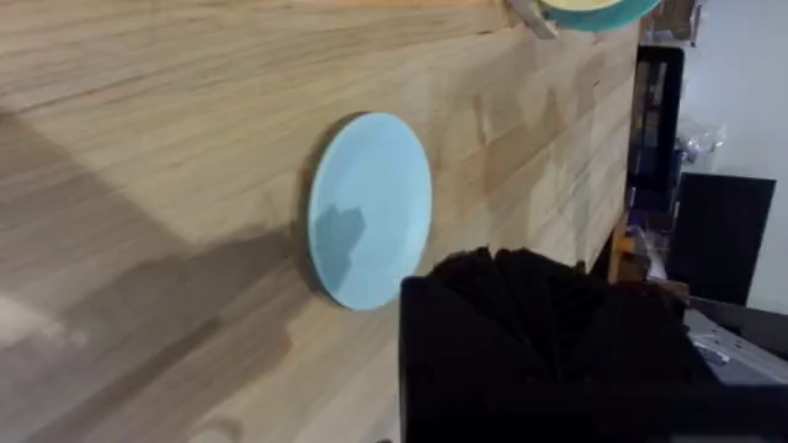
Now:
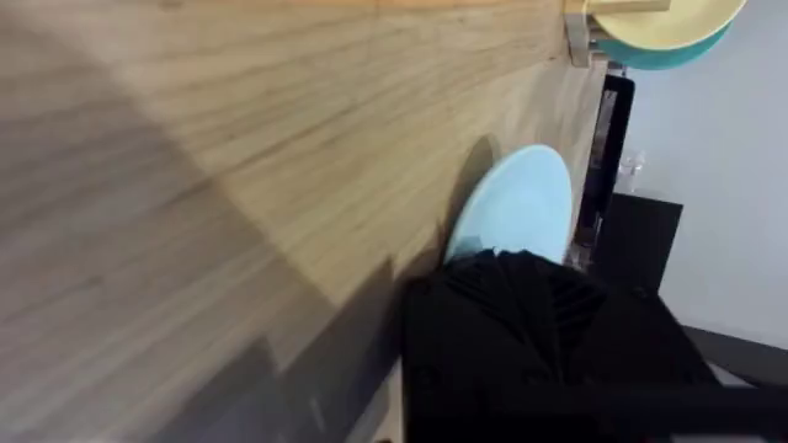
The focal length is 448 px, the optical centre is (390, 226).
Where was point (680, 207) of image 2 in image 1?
[772, 183]
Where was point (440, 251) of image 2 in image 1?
[304, 197]
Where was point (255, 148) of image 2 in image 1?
[32, 101]
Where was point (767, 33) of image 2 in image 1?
out of view
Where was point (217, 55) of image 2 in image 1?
out of view
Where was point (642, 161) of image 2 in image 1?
[722, 136]
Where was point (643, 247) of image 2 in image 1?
[730, 231]
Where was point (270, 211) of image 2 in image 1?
[58, 144]
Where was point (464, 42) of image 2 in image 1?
[300, 23]
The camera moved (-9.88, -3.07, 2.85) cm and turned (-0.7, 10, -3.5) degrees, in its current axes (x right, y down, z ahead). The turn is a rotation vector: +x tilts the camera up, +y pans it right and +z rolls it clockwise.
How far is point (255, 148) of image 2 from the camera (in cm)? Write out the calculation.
Same point in image 1: (32, 101)
Lens distortion: small
With the camera's turn undone = (32, 101) rotated by (0.7, -10, 3.5) degrees = (-110, 44)
Parallax in x = -110 - 255 = -365 px
Pixels from centre = -110 - 390 = -500 px
Depth = (focal length * move right - pixels from centre * move ahead) / parallax = (448 * (-9.88) - (-500) * 2.85) / (-365) = (-4426.24 - (-1425)) / (-365) = -3001.24 / (-365) = 8.2 cm
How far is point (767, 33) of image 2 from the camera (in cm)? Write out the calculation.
Same point in image 1: out of view, so can't triangulate
Depth by eye: about 198.2 cm
